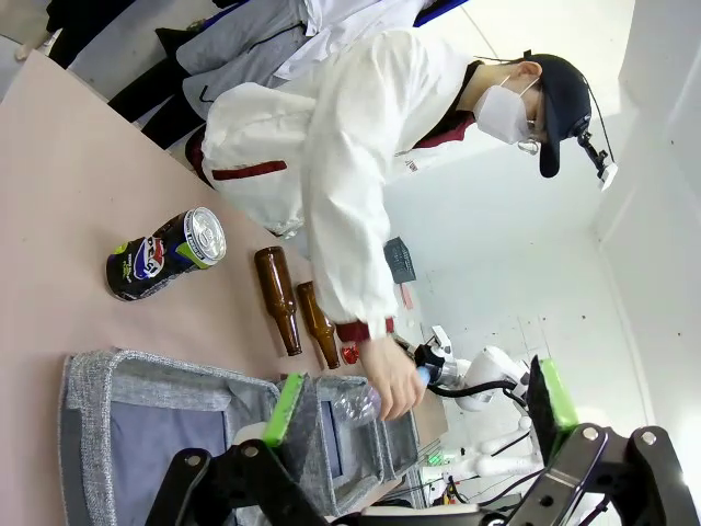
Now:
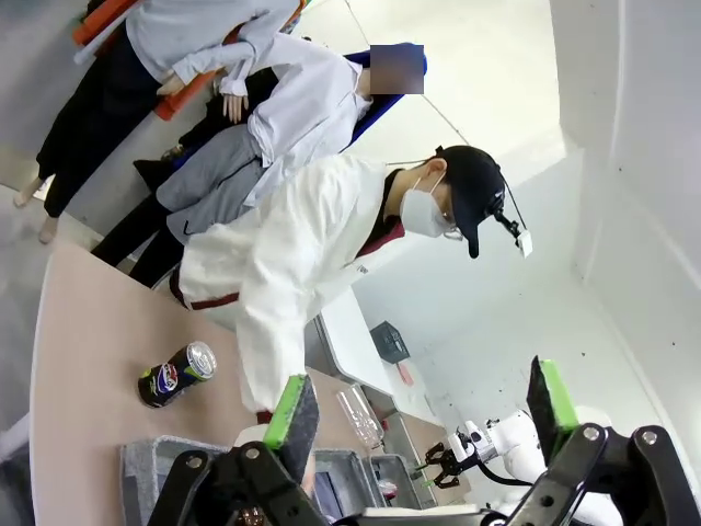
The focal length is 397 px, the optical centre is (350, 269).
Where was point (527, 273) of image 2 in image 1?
[547, 221]
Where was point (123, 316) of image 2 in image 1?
[103, 166]
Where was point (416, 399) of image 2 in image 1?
[413, 324]
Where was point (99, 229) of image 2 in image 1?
[105, 93]
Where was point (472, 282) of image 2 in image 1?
[491, 217]
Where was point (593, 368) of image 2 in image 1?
[590, 335]
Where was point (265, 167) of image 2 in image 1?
[309, 36]
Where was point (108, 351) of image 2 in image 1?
[72, 211]
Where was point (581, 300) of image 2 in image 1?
[593, 263]
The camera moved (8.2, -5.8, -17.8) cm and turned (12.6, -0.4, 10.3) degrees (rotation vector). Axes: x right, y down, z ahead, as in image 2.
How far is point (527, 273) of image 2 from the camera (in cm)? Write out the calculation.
Same point in image 1: (547, 221)
Lens distortion: too large to triangulate
Depth ≈ 320.5 cm
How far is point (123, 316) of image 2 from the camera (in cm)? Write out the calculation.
Same point in image 1: (103, 166)
Lens distortion: too large to triangulate
Depth ≈ 58.5 cm
